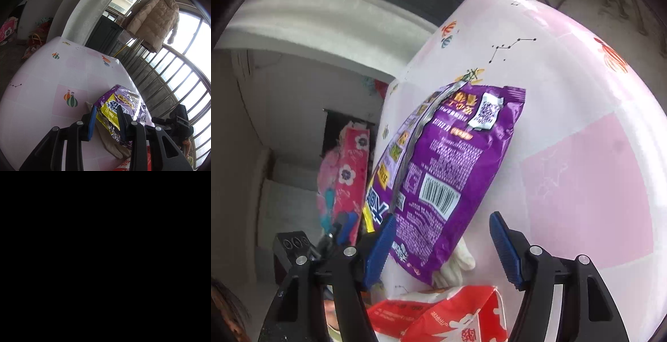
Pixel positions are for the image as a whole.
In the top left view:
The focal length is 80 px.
1. Is the pink-checked table located at (52, 73) out past 4 inches from the camera?
Yes.
2. Camera distance of the point at (85, 132)? Answer in a sentence.
The point at (85, 132) sits 2.7 inches from the camera.
3. Depth of the point at (171, 65) from the viewer? Answer in a sentence.
Seen from the camera, the point at (171, 65) lies at a depth of 29.2 inches.
4. The point at (167, 98) or the point at (60, 43), which one's closer? Answer in a sentence.
In the comparison between the point at (60, 43) and the point at (167, 98), the closer to the camera is the point at (60, 43).
5. The point at (114, 112) and the point at (121, 28): which is further from the camera? Answer in a sentence.
Of the point at (114, 112) and the point at (121, 28), the one farther from the camera is the point at (121, 28).
